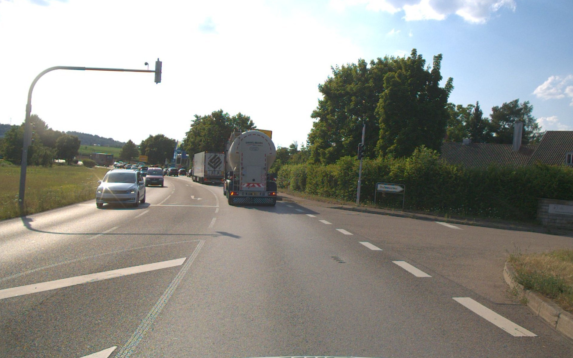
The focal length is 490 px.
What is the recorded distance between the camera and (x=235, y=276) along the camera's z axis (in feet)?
24.6

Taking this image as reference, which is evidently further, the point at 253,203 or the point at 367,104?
the point at 367,104

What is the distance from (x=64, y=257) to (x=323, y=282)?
5.07m

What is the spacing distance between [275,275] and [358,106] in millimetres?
30232

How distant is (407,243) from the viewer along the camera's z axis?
12.4 m

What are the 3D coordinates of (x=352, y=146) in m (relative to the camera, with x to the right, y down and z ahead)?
(4.89, -2.27, 35.78)

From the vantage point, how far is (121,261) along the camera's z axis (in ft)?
28.6

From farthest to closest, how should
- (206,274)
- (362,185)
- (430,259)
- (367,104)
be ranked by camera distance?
(367,104) > (362,185) > (430,259) > (206,274)

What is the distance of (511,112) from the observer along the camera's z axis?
228 feet

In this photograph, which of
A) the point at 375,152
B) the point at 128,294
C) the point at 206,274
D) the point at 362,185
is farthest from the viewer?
the point at 375,152

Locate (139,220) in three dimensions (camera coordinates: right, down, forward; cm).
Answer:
(-489, 132, 1629)

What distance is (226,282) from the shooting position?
23.3 ft

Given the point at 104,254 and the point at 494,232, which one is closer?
the point at 104,254

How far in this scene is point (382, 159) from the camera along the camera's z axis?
105 feet

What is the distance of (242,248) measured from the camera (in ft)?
34.4

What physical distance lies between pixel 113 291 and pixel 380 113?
27.2m

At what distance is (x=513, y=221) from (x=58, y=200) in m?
21.6

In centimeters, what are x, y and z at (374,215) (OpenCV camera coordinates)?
(410, 164, 2255)

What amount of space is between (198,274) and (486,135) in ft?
230

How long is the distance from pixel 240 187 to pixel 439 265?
16956mm

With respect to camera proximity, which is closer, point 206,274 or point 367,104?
point 206,274

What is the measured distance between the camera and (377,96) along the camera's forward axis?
36098 millimetres

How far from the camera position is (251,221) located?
1664cm
